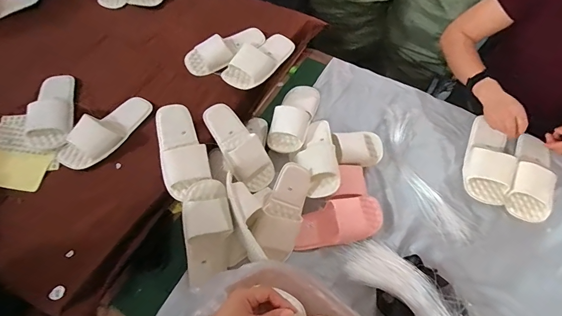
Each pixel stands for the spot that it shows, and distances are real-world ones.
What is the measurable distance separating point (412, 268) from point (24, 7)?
4.774ft

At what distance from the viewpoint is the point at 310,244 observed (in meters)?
0.774

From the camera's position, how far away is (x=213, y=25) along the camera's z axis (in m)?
1.080

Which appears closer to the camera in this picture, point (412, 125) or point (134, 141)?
point (134, 141)

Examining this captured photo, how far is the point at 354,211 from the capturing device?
2.554ft

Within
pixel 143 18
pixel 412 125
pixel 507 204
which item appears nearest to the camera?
pixel 507 204

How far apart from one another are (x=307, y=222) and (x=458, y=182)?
16.48 inches

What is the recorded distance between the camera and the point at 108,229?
2.301 ft

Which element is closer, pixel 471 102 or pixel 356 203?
pixel 356 203

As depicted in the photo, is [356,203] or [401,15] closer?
[356,203]

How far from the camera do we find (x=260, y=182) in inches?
33.10

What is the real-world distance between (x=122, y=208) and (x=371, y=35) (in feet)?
5.656

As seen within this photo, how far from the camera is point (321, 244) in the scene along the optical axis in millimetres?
775

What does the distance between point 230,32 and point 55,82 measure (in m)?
0.510

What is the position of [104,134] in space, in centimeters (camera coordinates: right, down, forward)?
(-42.5, -5.7, 82.5)

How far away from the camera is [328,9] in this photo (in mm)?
1869

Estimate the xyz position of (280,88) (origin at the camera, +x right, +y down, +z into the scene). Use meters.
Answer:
(-0.001, -0.213, 1.045)

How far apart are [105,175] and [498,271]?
2.958ft

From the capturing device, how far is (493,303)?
2.388 feet

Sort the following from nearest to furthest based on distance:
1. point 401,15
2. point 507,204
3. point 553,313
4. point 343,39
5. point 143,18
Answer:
1. point 553,313
2. point 507,204
3. point 143,18
4. point 401,15
5. point 343,39

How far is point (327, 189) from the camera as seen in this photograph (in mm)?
797

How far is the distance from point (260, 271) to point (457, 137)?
69.6cm

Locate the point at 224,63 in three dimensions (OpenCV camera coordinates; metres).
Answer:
(-0.149, -0.249, 0.905)
